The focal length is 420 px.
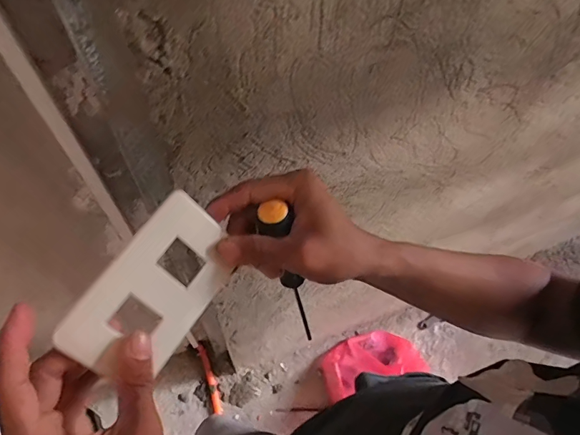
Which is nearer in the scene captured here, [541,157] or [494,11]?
[494,11]

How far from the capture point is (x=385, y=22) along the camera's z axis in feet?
1.018

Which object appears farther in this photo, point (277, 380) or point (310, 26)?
point (277, 380)

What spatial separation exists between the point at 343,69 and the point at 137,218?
16.03 inches

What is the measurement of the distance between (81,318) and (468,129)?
0.450 metres

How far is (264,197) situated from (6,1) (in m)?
0.253

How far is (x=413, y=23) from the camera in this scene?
0.320m

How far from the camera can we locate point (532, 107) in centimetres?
50.9

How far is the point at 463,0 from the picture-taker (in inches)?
12.61

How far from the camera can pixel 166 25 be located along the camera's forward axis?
247 mm

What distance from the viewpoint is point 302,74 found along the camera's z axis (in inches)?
12.76

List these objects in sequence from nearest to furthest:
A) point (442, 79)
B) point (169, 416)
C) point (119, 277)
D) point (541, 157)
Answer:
point (119, 277)
point (442, 79)
point (541, 157)
point (169, 416)

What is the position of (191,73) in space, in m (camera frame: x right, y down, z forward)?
(-0.067, -0.098, 0.283)

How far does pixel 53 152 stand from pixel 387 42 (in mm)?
364

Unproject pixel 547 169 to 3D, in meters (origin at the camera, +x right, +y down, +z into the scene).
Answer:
(0.438, -0.081, 0.732)

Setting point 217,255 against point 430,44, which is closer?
point 217,255

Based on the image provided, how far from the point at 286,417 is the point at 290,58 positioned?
1.251 m

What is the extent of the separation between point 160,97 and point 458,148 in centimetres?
38.9

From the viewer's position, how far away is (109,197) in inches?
21.23

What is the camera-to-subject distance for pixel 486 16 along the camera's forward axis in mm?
342

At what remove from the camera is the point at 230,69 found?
0.294 meters

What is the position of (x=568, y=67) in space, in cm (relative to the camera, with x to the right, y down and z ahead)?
(29.9, -16.2, 46.3)

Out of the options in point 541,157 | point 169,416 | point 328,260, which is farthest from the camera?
point 169,416
